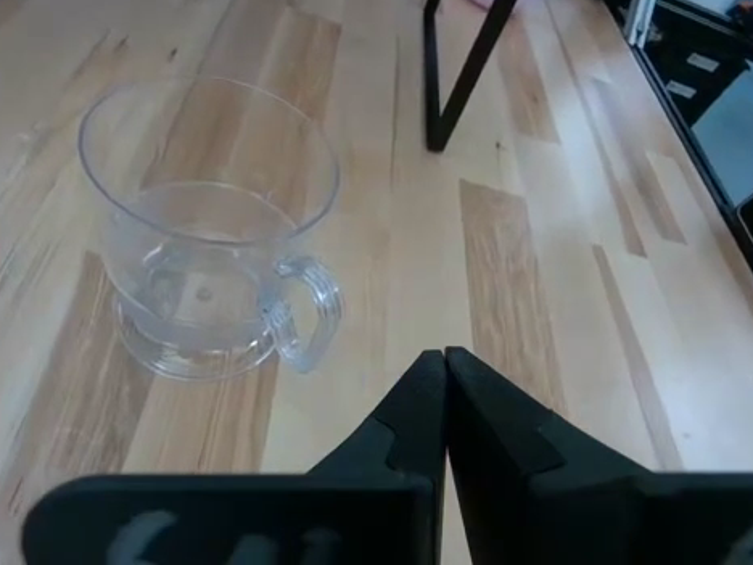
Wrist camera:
Judging by the image, how wide do you think the cup @ <206, 160> is?
Just about 0.097 m.
